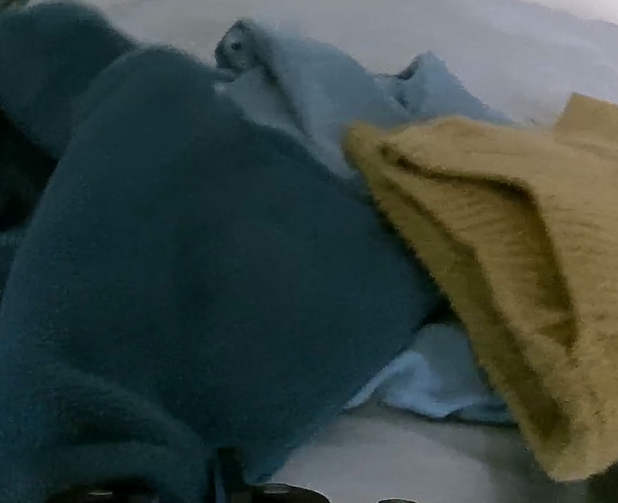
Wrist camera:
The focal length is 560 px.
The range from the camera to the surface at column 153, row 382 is sixteen centimetres.
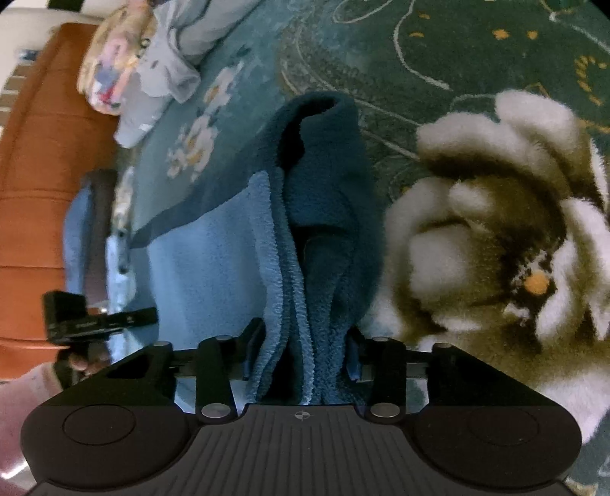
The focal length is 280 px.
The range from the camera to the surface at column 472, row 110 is eleven centimetres.
